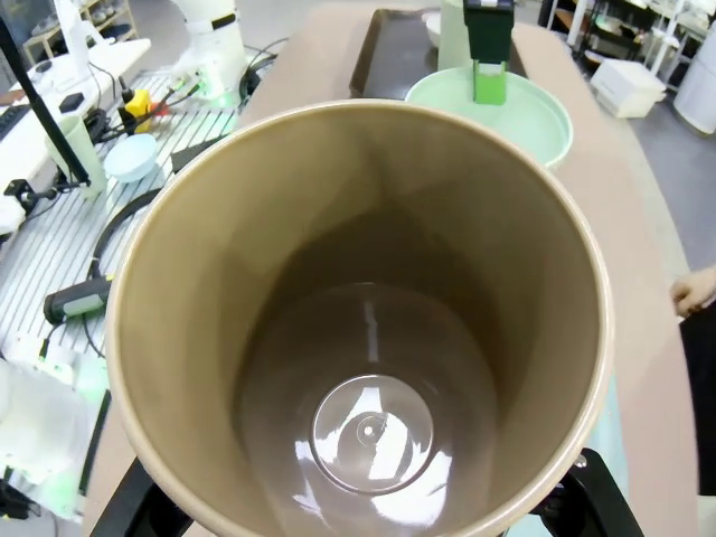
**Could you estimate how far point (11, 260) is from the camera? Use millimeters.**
594mm

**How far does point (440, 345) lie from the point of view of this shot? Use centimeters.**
14.7cm

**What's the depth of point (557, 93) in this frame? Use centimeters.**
60.3cm

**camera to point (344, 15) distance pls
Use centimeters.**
76.5cm

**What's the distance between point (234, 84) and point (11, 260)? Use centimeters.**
61.3cm

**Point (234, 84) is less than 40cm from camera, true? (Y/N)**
N

